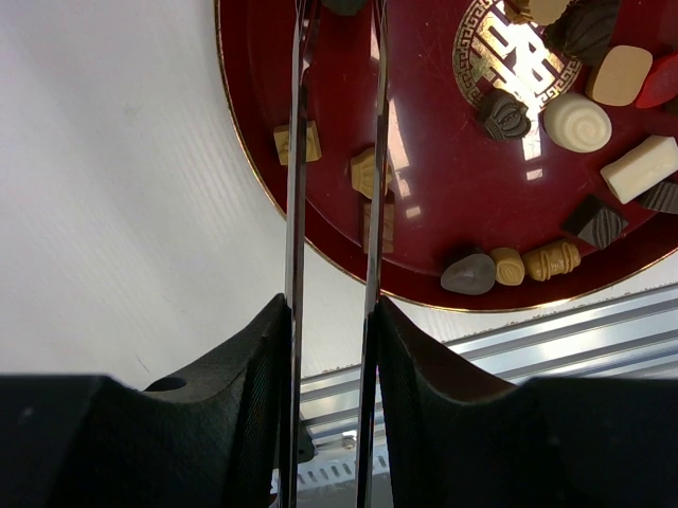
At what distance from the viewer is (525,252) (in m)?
0.27

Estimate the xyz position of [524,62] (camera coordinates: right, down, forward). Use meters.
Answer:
(0.096, -0.100, 0.214)

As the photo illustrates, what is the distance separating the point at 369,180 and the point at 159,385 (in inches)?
6.92

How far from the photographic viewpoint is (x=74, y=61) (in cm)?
21.5

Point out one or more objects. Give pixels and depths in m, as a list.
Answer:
- ribbed caramel barrel (553, 259): 0.257 m
- cream-white bar (645, 168): 0.226 m

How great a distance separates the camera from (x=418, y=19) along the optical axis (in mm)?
205

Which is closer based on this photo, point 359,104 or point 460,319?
point 359,104

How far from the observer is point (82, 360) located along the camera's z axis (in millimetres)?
312

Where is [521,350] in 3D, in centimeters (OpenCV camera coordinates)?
(13.8, 7.2, 31.4)

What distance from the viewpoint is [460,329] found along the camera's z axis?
0.30m

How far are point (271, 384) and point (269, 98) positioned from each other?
6.71 inches

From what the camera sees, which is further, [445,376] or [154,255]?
[154,255]

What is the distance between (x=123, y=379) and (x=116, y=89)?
0.712 feet

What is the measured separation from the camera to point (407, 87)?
0.22 metres

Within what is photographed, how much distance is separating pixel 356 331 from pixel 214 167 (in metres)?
0.15

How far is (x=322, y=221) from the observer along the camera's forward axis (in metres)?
0.25

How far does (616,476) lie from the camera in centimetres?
3.0

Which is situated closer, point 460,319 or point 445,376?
point 445,376
